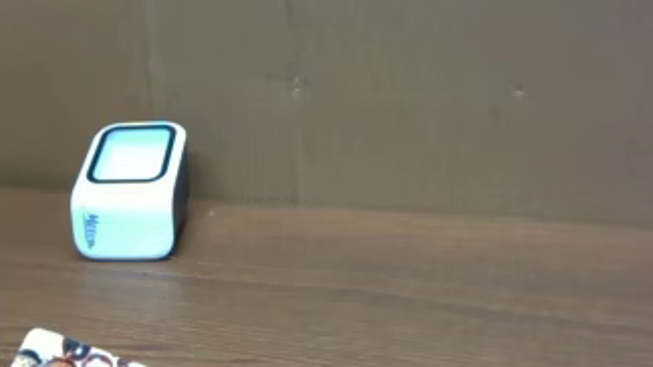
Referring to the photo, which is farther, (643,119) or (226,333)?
(643,119)

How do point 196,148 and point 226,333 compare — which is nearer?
point 226,333

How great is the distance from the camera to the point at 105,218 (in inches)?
20.97

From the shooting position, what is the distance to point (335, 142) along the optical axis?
25.12 inches

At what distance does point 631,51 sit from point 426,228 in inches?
8.37

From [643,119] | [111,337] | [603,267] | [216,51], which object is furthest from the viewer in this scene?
[216,51]

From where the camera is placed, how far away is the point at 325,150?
643mm

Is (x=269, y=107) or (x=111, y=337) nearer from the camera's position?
(x=111, y=337)

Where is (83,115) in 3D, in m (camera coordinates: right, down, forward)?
(-0.264, -0.074, 0.685)

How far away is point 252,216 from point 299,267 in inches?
4.43

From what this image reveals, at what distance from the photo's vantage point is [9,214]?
0.647 meters

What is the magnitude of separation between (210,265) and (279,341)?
126 millimetres

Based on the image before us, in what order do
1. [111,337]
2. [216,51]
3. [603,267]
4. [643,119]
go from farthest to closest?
[216,51]
[643,119]
[603,267]
[111,337]

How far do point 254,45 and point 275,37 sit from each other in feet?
0.069

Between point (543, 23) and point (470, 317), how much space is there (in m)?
0.252

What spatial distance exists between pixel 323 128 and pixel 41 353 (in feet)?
1.156

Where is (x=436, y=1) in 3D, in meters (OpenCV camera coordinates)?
(0.088, -0.151, 0.575)

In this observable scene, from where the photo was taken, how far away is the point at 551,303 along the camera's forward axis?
0.492 metres

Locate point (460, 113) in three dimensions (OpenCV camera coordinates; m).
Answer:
(0.114, -0.060, 0.607)

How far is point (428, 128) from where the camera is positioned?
0.616 meters

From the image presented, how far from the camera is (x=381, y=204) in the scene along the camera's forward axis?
0.653m

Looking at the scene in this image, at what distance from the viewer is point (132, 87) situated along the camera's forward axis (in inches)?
26.01

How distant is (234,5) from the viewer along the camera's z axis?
608mm
